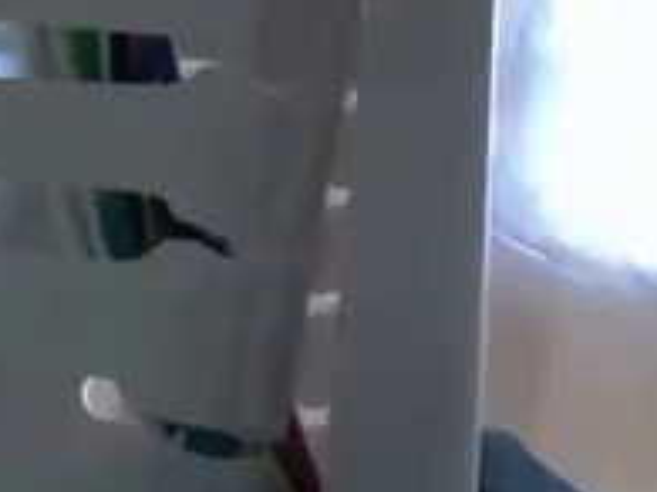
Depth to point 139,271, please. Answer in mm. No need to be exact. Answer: 91 millimeters.
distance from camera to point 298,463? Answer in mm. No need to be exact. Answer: 85 millimeters.
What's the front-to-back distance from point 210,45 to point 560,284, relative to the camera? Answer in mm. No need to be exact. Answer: 159 millimeters.
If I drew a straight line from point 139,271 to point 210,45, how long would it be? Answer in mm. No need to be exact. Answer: 22 millimeters.
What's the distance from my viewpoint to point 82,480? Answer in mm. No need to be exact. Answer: 84 millimeters.
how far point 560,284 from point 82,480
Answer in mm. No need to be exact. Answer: 190 millimeters.
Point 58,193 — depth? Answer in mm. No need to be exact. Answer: 98 millimeters.
